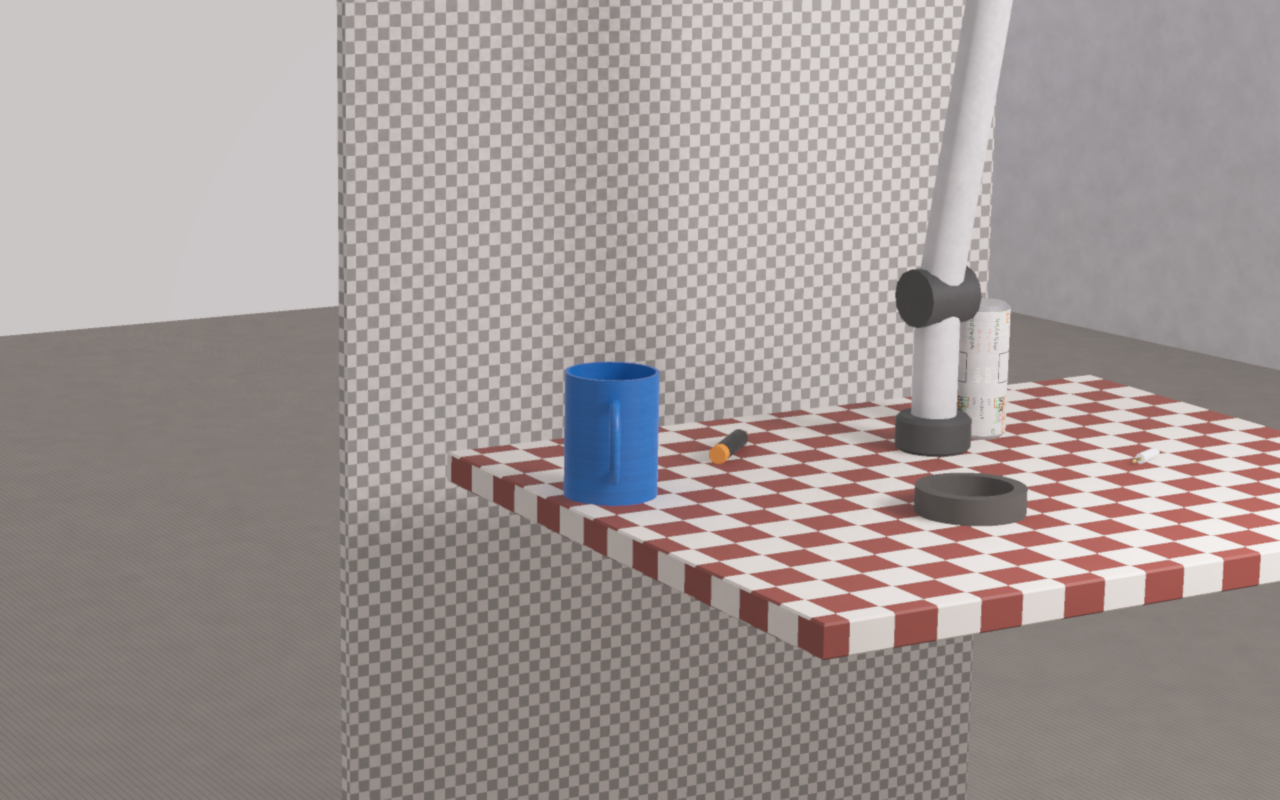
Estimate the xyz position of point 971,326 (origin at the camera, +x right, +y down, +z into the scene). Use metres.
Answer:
(0.324, -0.072, 2.864)

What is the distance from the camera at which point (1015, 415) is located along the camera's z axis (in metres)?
2.999

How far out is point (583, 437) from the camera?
102.72 inches

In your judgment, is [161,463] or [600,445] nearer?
[600,445]

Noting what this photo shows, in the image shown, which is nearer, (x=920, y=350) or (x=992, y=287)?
(x=920, y=350)

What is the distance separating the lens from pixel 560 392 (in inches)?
121.84

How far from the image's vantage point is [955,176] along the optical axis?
9.022 feet

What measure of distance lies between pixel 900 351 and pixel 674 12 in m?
0.499

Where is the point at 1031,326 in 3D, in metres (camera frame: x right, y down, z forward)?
(0.972, -0.183, 7.271)

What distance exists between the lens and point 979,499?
2561 millimetres

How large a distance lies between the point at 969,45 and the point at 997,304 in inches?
11.38

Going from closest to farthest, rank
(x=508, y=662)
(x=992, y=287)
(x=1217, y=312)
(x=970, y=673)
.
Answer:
(x=508, y=662)
(x=970, y=673)
(x=1217, y=312)
(x=992, y=287)

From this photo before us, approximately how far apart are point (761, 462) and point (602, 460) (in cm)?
23.1

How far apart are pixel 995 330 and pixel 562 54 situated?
0.538 meters

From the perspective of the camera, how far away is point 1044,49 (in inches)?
285.77

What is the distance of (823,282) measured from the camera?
324.2cm

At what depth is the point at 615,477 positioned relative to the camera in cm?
257.9
